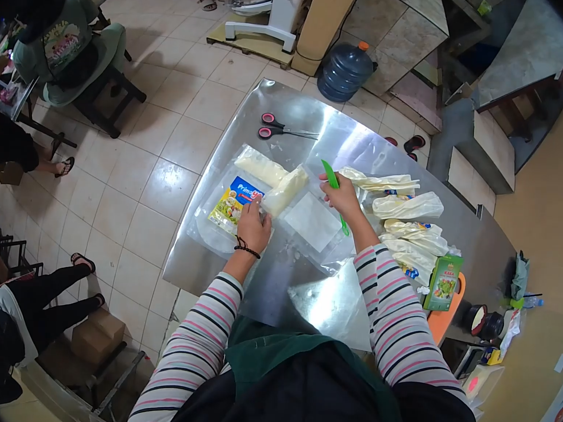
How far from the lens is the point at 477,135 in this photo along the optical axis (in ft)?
3.20

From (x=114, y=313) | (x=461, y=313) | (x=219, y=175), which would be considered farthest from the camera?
(x=114, y=313)

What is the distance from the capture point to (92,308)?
96.8cm

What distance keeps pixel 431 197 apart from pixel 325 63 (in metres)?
1.02

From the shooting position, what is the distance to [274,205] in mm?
505

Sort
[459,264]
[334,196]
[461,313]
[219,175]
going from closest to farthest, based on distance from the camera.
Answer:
[334,196], [219,175], [459,264], [461,313]

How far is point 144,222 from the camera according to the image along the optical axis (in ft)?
3.73

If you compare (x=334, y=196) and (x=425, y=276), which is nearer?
(x=334, y=196)

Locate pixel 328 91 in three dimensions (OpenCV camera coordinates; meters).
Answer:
(0.294, -0.766, 1.263)

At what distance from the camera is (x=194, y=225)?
1.575ft

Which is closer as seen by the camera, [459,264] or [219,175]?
[219,175]

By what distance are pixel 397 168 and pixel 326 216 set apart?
263 millimetres

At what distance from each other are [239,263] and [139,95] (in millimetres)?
1303

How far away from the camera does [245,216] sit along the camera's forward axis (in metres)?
0.46

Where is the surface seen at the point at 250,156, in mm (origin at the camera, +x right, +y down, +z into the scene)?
(-71, -125, 499)

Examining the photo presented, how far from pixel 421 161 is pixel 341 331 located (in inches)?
56.06

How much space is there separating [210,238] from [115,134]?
1.20 m

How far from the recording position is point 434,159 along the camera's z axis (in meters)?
1.32

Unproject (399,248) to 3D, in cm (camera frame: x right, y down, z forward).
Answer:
(31.6, 9.8, 53.8)

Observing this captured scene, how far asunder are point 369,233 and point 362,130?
1.079 ft

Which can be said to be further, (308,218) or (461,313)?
(461,313)

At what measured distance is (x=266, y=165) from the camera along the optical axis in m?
0.51

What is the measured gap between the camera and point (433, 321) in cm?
57.1
